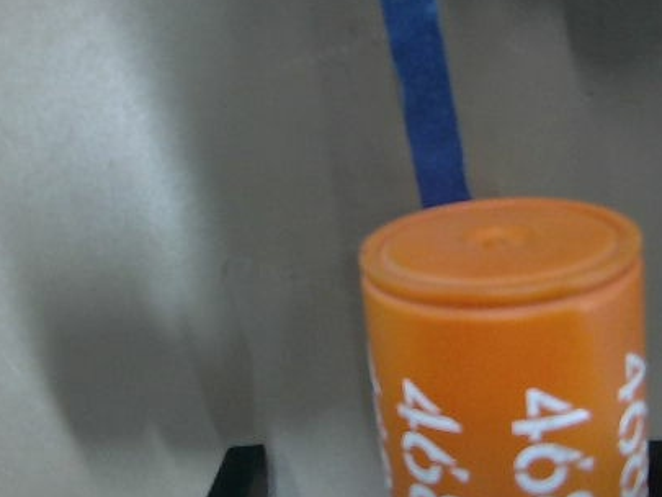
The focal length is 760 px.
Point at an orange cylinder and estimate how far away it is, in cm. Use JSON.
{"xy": [505, 322], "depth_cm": 10.7}
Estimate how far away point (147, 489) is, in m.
0.154
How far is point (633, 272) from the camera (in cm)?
13.1
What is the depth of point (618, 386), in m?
0.117
